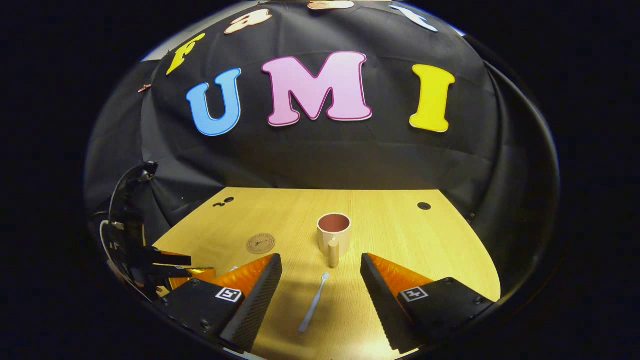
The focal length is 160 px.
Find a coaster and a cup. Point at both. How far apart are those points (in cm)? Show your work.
Coaster: pixel (261, 243), depth ≈ 41.0 cm
Cup: pixel (334, 223), depth ≈ 37.3 cm
Offset in the image plane ≈ 22.0 cm
Depth offset = 41.0 - 37.3 = 3.7 cm
Distance = sqrt(offset in the image plane^2 + depth offset^2) = sqrt(22.0^2 + 3.7^2) = 22.3 cm
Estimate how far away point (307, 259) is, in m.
0.34
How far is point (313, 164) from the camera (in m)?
0.62
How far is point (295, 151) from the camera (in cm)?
59.1
